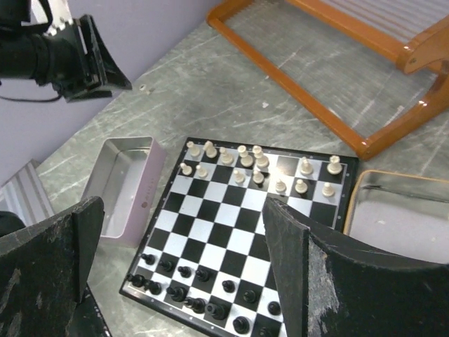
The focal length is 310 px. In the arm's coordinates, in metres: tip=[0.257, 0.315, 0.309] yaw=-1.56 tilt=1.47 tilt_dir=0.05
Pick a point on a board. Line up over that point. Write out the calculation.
Board: pixel (204, 236)
Where the gripper would land: (273, 305)
Offset right in the image ≈ -0.085 m
Offset up in the image ≈ 0.098 m
Image right, in the arm's axes = (cos(yaw), sin(yaw)) = (cos(-1.56), sin(-1.56)) = (0.011, -1.000)
Image up, in the arm's axes = (-sin(yaw), cos(yaw)) = (1.000, 0.011)
Move = offset right × image right + offset up × image up = -0.085 × (0.011, -1.000) + 0.098 × (1.000, 0.011) = (0.097, 0.086) m
New position = tip + move = (0.257, 0.315) + (0.097, 0.086) = (0.354, 0.401) m
Distance to move = √(0.097² + 0.086²) = 0.130 m
Lined up to begin with (within 0.02 m)? 0.130 ≥ 0.02, so no
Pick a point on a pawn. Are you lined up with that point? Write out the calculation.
Pawn: pixel (301, 187)
Where the gripper would land: (273, 305)
Offset right in the image ≈ 0.062 m
Offset up in the image ≈ 0.145 m
Image right, in the arm's axes = (cos(yaw), sin(yaw)) = (cos(-1.56), sin(-1.56)) = (0.011, -1.000)
Image up, in the arm's axes = (-sin(yaw), cos(yaw)) = (1.000, 0.011)
Move = offset right × image right + offset up × image up = 0.062 × (0.011, -1.000) + 0.145 × (1.000, 0.011) = (0.146, -0.060) m
New position = tip + move = (0.257, 0.315) + (0.146, -0.060) = (0.403, 0.255) m
Distance to move = √(0.146² + (-0.060)²) = 0.158 m
Lined up (within 0.02 m)? 0.158 ≥ 0.02, so no
